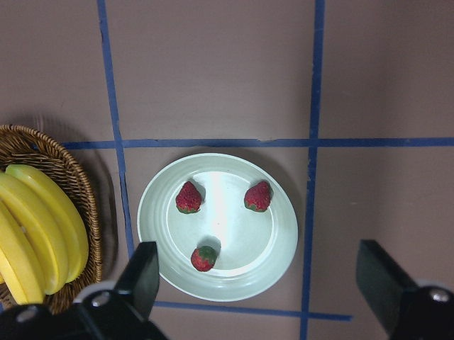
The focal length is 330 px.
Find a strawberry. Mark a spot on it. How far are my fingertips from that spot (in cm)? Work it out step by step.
Where the fingertips would meet: pixel (256, 249), depth ≈ 15.9 cm
Strawberry: pixel (188, 200), depth ≈ 38.7 cm
Ahead = object depth - fingertip depth = 38.7 - 15.9 = 22.8 cm
Right of the fingertips ≈ -6.3 cm
Down from the fingertips ≈ -0.3 cm
Distance = √(ahead² + right² + down²) = √(22.8² + (-6.3)² + (-0.3)²) = 23.7 cm
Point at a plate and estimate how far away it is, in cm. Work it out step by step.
Pixel: (257, 241)
Edge pixels: (179, 159), (258, 293)
Size in the image = √((258 - 179)² + (293 - 159)²) = 156 px
Physical size ≈ 19.4 cm
Depth = focal length × physical size / size in the image = 330 × 19.4 / 156 = 41.0 cm
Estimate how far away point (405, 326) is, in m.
0.08
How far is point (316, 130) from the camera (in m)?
0.37
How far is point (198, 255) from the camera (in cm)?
40.6
